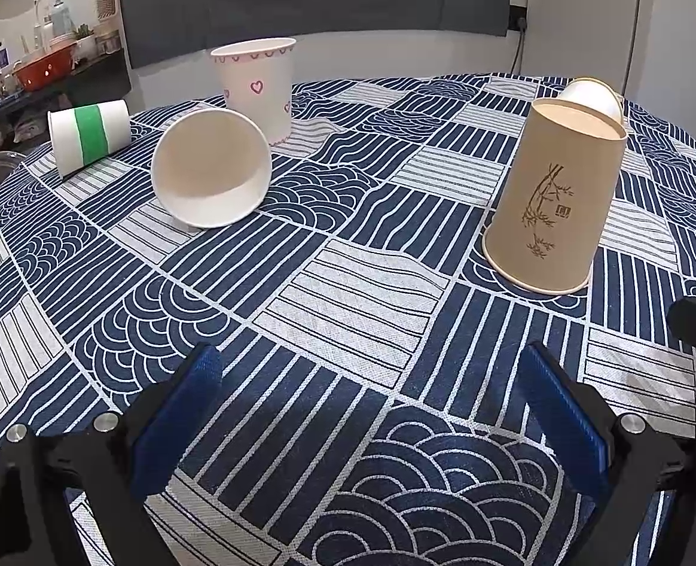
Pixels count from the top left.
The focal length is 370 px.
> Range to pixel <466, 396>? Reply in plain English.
The depth of pixel <466, 396> is 13.7 cm.
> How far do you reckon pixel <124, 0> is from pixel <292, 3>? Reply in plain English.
The distance from pixel <124, 0> to pixel <292, 3> is 49.0 cm.
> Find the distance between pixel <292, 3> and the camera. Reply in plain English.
The camera's distance to pixel <292, 3> comes out to 75.7 cm.
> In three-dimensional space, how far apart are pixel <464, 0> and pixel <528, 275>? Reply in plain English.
The distance from pixel <464, 0> to pixel <528, 275> is 105.5 cm.
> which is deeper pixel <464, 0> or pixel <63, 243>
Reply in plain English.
Given pixel <464, 0> and pixel <63, 243>, the farther one from the lens is pixel <464, 0>.
